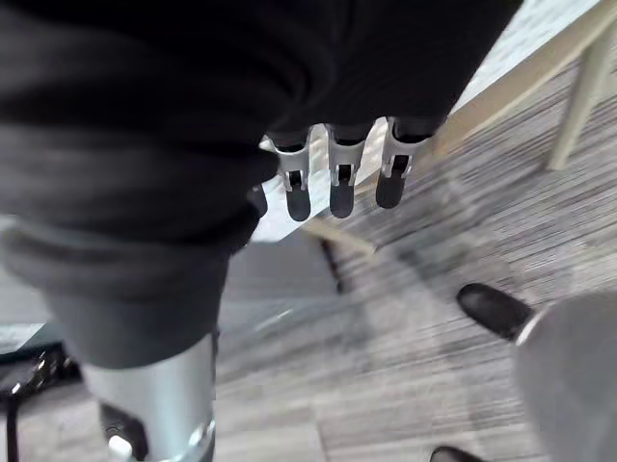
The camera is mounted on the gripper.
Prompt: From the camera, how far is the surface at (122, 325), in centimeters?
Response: about 6.8 cm

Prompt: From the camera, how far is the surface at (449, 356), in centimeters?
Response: about 56.6 cm

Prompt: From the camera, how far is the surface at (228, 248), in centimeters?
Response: about 7.2 cm

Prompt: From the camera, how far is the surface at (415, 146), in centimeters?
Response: about 13.1 cm

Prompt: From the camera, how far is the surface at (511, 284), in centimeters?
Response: about 54.1 cm

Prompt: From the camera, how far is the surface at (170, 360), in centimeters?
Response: about 8.0 cm

